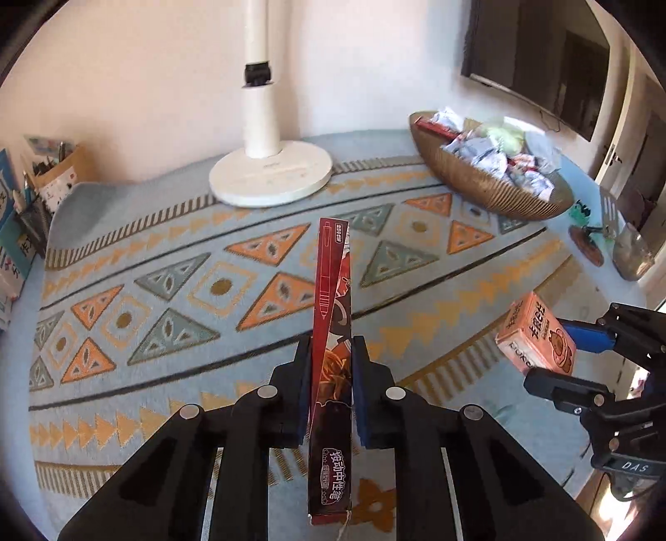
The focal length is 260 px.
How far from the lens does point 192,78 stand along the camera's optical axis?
23.2 cm

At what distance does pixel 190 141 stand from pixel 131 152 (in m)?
0.10

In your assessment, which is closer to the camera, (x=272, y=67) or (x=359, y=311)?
(x=359, y=311)

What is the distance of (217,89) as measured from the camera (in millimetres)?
263

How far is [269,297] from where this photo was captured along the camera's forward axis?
193 millimetres

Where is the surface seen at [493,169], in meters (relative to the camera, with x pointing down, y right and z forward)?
(-0.114, 0.172, 0.212)

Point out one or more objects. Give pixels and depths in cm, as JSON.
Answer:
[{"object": "woven basket", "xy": [491, 187], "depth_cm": 21.2}, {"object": "long red pen box", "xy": [333, 271], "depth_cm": 12.5}, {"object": "patterned cloth", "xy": [166, 291], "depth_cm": 19.0}]

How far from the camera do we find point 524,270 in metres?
0.22

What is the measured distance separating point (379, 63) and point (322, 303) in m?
0.43

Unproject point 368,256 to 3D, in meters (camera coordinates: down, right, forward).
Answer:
(-0.019, 0.033, 0.223)

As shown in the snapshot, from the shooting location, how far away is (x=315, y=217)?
253 mm

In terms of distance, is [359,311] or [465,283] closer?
[359,311]

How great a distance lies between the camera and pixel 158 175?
12.27 inches

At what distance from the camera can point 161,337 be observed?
0.16 m

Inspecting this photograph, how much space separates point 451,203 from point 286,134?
27.6 centimetres

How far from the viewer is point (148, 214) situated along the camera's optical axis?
25.7cm

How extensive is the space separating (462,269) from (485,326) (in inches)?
2.42

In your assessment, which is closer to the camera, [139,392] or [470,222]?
[139,392]
